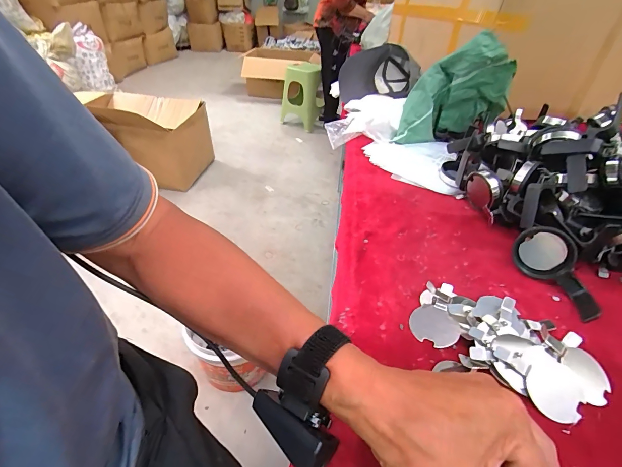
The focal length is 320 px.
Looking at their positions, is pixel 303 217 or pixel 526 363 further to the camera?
pixel 303 217

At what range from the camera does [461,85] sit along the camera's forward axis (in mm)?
707

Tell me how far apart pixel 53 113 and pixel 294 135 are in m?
2.32

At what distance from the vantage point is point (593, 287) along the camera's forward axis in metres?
0.44

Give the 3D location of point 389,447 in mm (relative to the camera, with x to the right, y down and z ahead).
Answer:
(46, 127, 192)

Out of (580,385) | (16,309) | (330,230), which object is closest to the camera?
(16,309)

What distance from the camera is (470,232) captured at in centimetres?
51.3

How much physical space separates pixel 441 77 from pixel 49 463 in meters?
0.82

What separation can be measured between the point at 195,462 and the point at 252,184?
165.9 cm

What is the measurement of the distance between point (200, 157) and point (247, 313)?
173.0 cm

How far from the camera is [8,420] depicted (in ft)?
0.62

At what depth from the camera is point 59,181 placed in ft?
0.68

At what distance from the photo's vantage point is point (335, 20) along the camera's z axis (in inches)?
76.93

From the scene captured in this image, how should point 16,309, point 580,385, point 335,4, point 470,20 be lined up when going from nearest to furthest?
point 16,309, point 580,385, point 470,20, point 335,4

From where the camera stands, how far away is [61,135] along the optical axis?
211 millimetres

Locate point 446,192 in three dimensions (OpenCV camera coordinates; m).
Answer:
(0.257, -0.077, 0.614)

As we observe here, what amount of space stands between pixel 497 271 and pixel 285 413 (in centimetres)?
36.2

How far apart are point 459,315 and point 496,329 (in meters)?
0.04

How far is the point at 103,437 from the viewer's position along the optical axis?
27.8cm

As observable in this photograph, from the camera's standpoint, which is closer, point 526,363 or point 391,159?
point 526,363

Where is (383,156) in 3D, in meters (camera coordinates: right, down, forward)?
(0.159, -0.168, 0.705)

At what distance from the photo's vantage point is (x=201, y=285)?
25.6 centimetres

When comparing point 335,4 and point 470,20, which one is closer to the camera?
point 470,20
